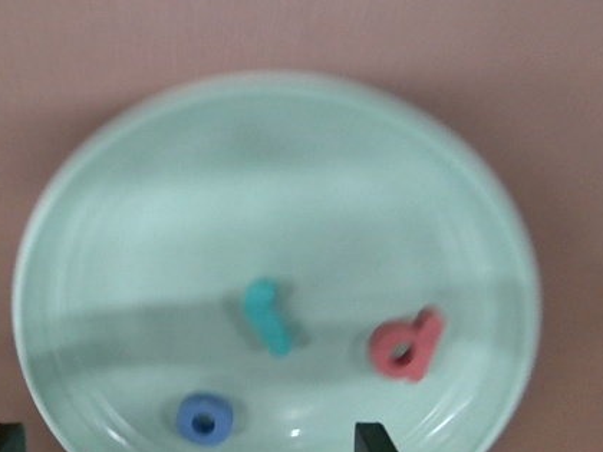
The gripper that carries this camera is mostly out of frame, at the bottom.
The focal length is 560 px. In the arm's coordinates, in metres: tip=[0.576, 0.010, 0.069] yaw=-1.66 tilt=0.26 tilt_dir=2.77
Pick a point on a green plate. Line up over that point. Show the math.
Green plate: pixel (313, 182)
Spot straight below the gripper: (214, 318)
Error right in the picture ≈ 0.040 m
Error up in the picture ≈ 0.057 m
Picture right, in the arm's axes = (cos(yaw), sin(yaw)) = (cos(-1.66), sin(-1.66)) = (-0.089, -0.996)
Picture up, in the arm's axes = (-sin(yaw), cos(yaw)) = (0.996, -0.089)
Move = error right × picture right + error up × picture up = 0.040 × (-0.089, -0.996) + 0.057 × (0.996, -0.089) = (0.053, -0.045) m
Target = tip + move = (0.576, 0.010) + (0.053, -0.045) = (0.629, -0.035) m
Length of the move = √(0.053² + (-0.045)²) = 0.070 m
Lined up already (within 0.02 m)? 0.070 ≥ 0.02, so no
